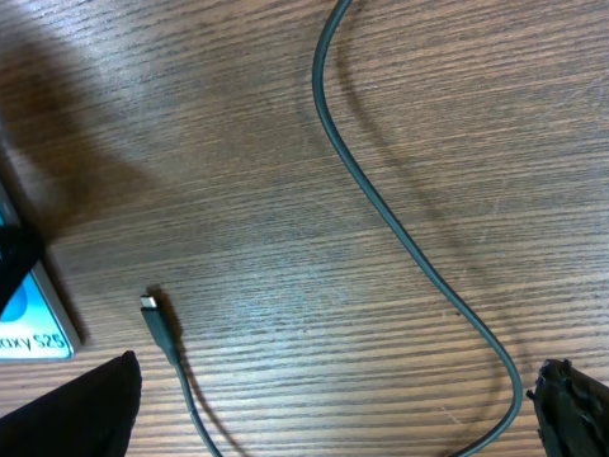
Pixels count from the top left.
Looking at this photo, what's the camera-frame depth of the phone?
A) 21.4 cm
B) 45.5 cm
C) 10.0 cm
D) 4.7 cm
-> A) 21.4 cm
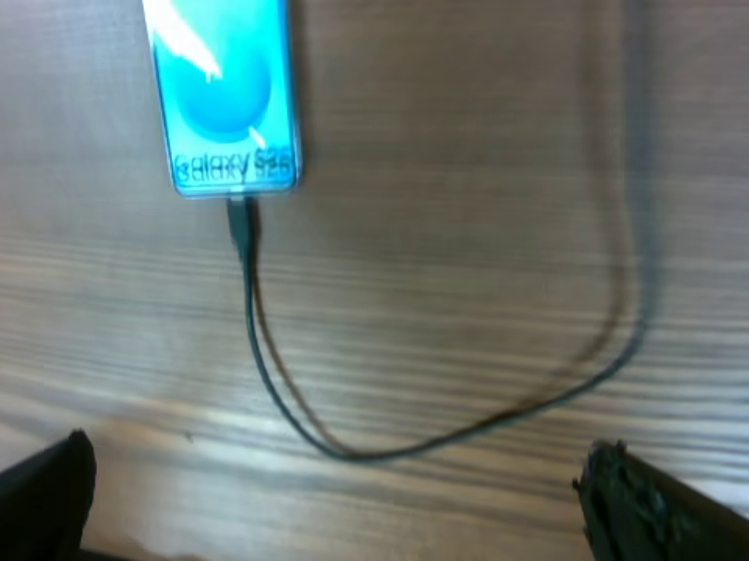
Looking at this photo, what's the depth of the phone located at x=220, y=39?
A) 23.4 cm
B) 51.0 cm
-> A) 23.4 cm
